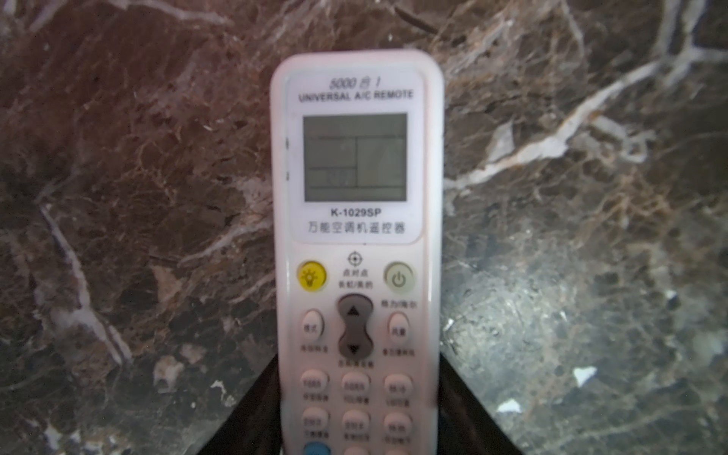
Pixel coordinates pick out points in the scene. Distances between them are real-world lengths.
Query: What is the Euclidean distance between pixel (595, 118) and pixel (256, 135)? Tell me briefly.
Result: 118mm
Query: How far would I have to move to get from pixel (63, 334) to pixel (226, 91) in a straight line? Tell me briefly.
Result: About 122mm apart.
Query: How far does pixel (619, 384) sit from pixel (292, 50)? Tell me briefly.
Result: Best guess: 162mm.
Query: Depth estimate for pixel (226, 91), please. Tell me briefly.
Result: 96mm.
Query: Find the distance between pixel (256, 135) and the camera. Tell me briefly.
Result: Maybe 96mm.
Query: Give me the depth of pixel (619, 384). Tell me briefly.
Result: Estimated at 91mm.
